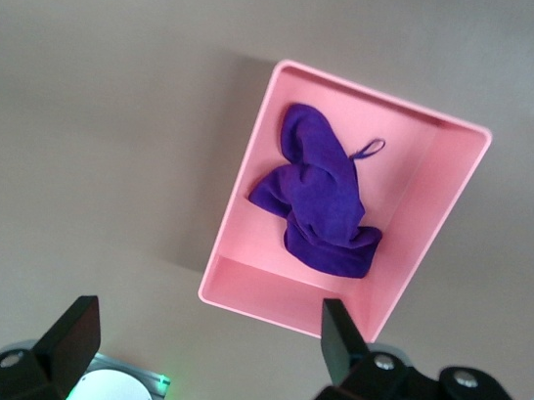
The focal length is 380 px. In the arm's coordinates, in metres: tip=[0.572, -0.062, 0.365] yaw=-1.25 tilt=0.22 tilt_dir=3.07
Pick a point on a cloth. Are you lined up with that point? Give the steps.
Cloth: at (312, 191)
Spot straight below the gripper: (248, 146)
Gap right in the image ≈ 0.078 m
Gap up in the image ≈ -0.069 m
Image right, in the arm's axes = (cos(yaw), sin(yaw)) = (cos(-1.25), sin(-1.25)) = (0.315, -0.949)
Image up, in the arm's axes = (-sin(yaw), cos(yaw)) = (0.949, 0.315)
Move = gap right × image right + gap up × image up = 0.078 × (0.315, -0.949) + (-0.069) × (0.949, 0.315) = (-0.041, -0.096) m
Goal = tip + move = (0.572, -0.062) + (-0.041, -0.096) = (0.531, -0.158) m
Distance to move = √((-0.041)² + (-0.096)²) = 0.104 m
Lined up (within 0.02 m)? 0.104 ≥ 0.02, so no
